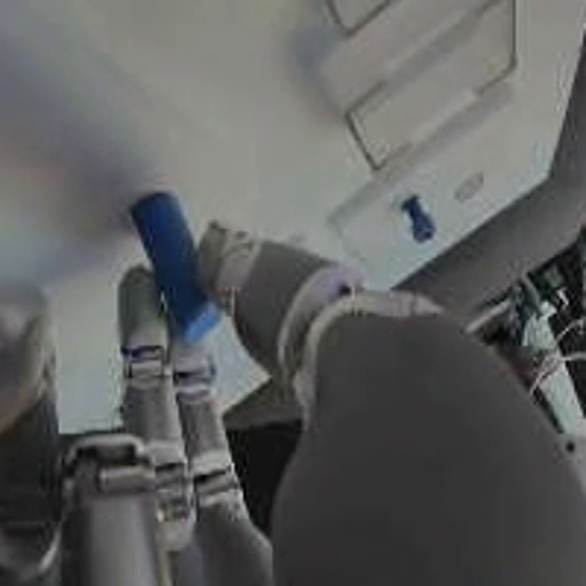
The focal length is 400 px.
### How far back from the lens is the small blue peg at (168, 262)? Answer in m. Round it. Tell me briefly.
The range from the camera to the small blue peg at (168, 262) is 0.11 m.

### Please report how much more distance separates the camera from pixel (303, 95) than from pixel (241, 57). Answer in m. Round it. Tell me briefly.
Compared with pixel (241, 57), pixel (303, 95) is farther from the lens by 0.02 m.

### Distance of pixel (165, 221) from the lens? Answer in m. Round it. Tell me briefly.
Pixel (165, 221) lies at roughly 0.12 m from the camera.

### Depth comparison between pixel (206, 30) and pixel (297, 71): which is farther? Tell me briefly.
Out of pixel (206, 30) and pixel (297, 71), the one further from the camera is pixel (297, 71).

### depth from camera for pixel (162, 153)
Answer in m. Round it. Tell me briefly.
Pixel (162, 153) is at a depth of 0.12 m.

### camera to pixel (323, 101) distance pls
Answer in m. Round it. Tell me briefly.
The camera is separated from pixel (323, 101) by 0.14 m.

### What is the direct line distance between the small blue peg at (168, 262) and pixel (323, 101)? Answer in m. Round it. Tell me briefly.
The small blue peg at (168, 262) and pixel (323, 101) are 0.07 m apart.

